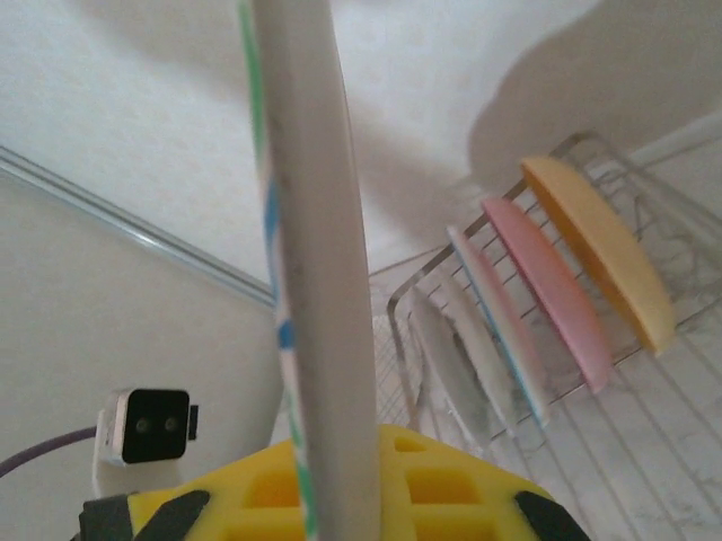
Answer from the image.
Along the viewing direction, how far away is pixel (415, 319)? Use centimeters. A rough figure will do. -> 41 cm
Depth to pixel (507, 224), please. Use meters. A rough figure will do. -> 0.34 m
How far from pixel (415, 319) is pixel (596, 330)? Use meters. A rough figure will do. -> 0.15 m
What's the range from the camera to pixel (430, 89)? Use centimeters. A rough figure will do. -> 47 cm
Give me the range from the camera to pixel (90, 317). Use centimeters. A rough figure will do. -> 78 cm
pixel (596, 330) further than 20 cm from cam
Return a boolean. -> True
